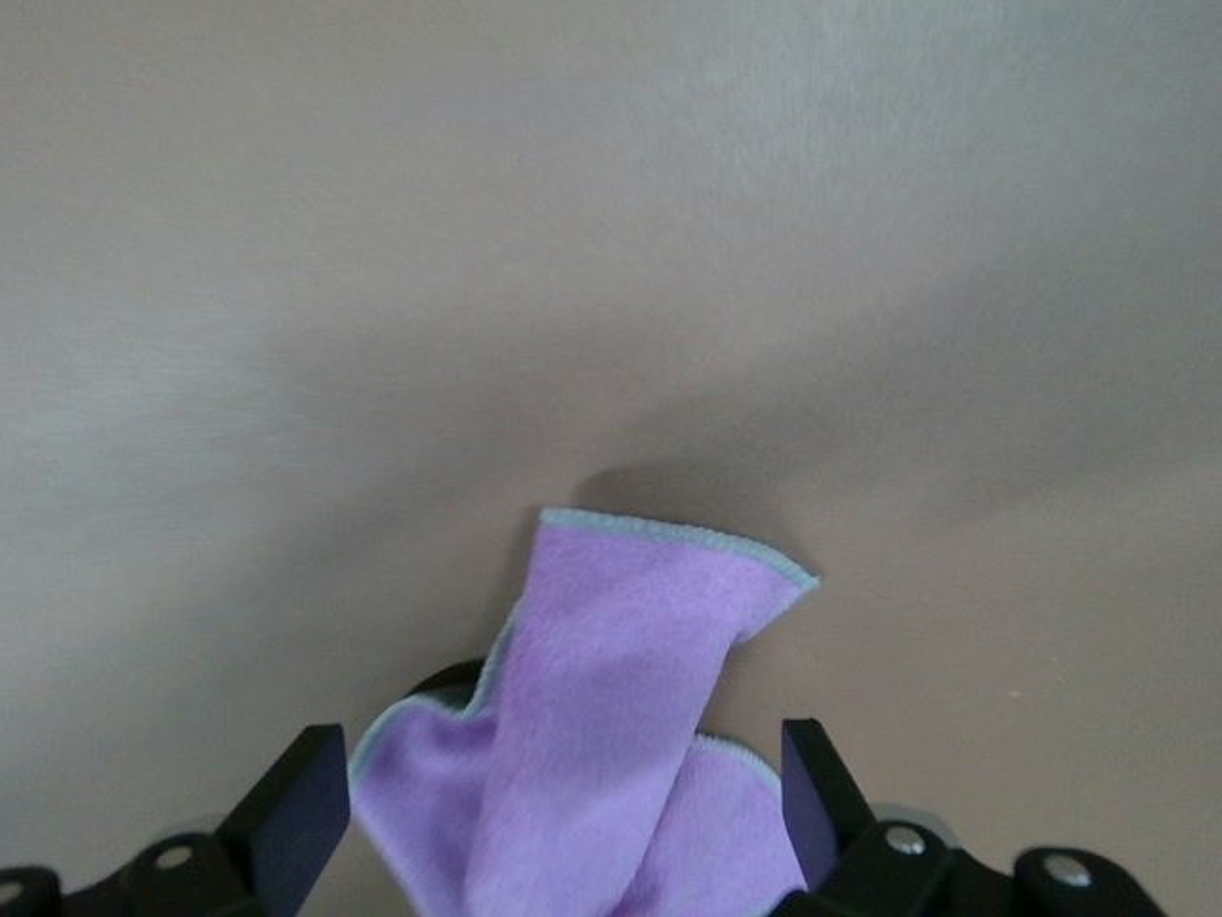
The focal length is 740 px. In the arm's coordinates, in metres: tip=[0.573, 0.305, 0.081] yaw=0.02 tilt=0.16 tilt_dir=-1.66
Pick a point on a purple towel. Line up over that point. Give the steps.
Purple towel: at (562, 791)
Spot straight below the gripper: (579, 617)
Gap right in the image ≈ -0.006 m
Gap up in the image ≈ -0.048 m
Image right, in the arm's axes = (cos(yaw), sin(yaw)) = (cos(0.02), sin(0.02)) = (1.000, 0.020)
Image up, in the arm's axes = (-sin(yaw), cos(yaw)) = (-0.020, 1.000)
Move = gap right × image right + gap up × image up = -0.006 × (1.000, 0.020) + (-0.048) × (-0.020, 1.000) = (-0.005, -0.048) m
Target = tip + move = (0.573, 0.305) + (-0.005, -0.048) = (0.568, 0.257) m
Distance to move = √((-0.005)² + (-0.048)²) = 0.048 m
Lined up already (within 0.02 m)? 0.048 ≥ 0.02, so no
